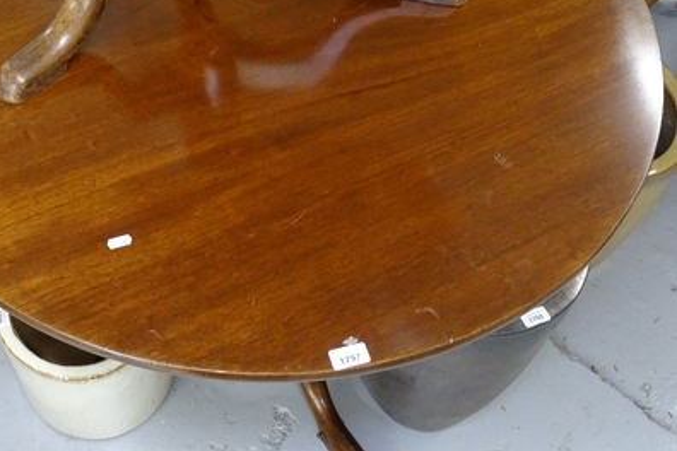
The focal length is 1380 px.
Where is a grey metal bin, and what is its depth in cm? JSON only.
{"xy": [469, 368], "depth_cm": 185.1}
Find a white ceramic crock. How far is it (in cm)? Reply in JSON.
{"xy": [84, 390], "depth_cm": 189.0}
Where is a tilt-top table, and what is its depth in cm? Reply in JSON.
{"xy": [265, 110], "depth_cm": 153.4}
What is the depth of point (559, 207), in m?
1.45
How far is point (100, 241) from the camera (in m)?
1.42
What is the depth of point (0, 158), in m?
1.48
